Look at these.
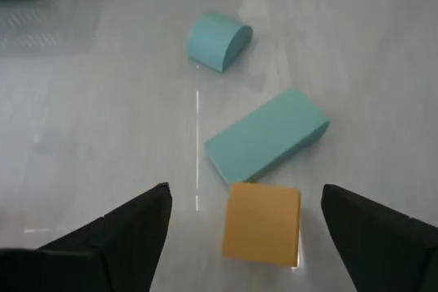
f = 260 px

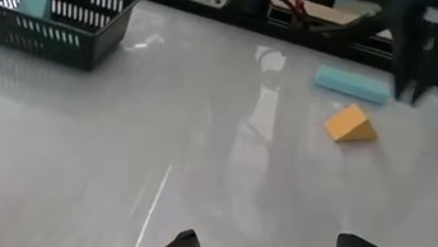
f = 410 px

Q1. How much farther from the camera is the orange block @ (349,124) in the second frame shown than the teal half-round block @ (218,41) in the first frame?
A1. 28.8 cm

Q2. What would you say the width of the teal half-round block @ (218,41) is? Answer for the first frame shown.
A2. Approximately 3.4 cm

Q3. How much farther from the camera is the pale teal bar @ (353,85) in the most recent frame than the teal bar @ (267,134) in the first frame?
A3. 37.3 cm

